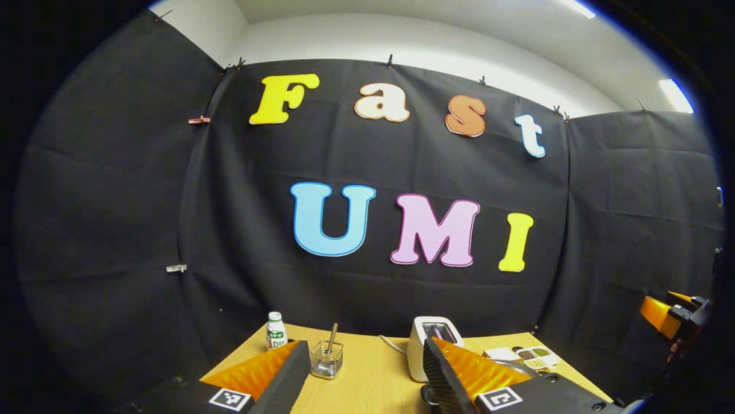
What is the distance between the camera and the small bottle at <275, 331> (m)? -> ~0.555 meters.
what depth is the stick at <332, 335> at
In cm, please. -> ~61.8 centimeters.
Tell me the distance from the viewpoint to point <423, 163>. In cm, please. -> ~94.1 centimeters.
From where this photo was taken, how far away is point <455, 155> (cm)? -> ~95.9 centimeters.
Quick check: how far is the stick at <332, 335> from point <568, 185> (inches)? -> ~56.6 inches.
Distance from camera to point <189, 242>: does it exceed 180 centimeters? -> No.
